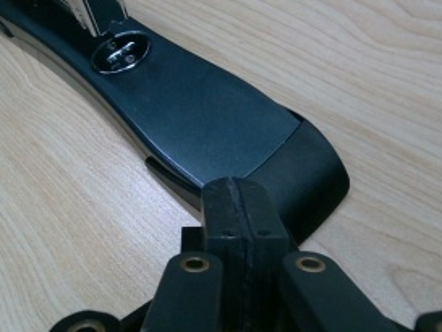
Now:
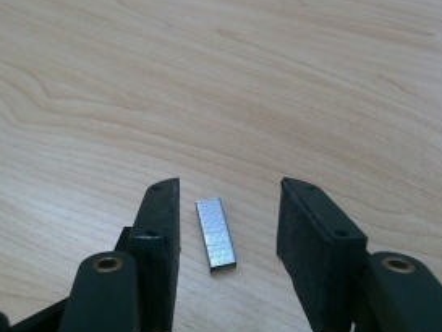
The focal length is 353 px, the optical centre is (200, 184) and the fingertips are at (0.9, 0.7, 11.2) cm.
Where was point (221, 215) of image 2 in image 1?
out of view
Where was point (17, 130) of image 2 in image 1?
[377, 52]
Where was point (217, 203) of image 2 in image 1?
out of view
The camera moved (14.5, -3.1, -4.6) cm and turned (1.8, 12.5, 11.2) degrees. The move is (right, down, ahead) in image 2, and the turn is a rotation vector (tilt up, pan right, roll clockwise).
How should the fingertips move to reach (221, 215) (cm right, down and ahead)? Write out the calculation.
Same point in image 1: out of view, so can't triangulate
Depth by eye ≈ 16.9 cm
Right of the camera = (x − centre x) × depth ÷ focal length = (221 − 200) × 16.9 ÷ 353 = 1.0 cm
Down from the camera = (y − centre y) × depth ÷ focal length = (215 − 184) × 16.9 ÷ 353 = 1.5 cm
Offset = (right, down, depth) − fingertips = (1.0, 1.5, 16.9) − (0.9, 0.7, 11.2) = (0.1, 0.8, 5.7) cm
Between the fingers? no
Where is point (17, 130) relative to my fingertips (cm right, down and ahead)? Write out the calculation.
Same point in image 1: (377, 52)
Lens distortion: small
With the camera's turn undone = (377, 52) rotated by (-1.8, -12.5, -11.2) degrees = (263, 51)
Shift in x = 263 − 17 = 246 px
Pixels from centre = 263 − 200 = 63 px
Depth = (focal length × move right − pixels from centre × move ahead) ÷ shift = (353 × 14.5 − 63 × (-4.6)) ÷ 246 = (5118.5 − (-289.8)) ÷ 246 = 5408.3 ÷ 246 = 22.0 cm
Right of the camera = (x − centre x) × depth ÷ focal length = (17 − 200) × 22.0 ÷ 353 = -11.4 cm
Down from the camera = (y − centre y) × depth ÷ focal length = (130 − 184) × 22.0 ÷ 353 = -3.4 cm
Offset = (right, down, depth) − fingertips = (-11.4, -3.4, 22.0) − (0.9, 0.7, 11.2) = (-12.3, -4.1, 10.8) cm
Between the fingers? no
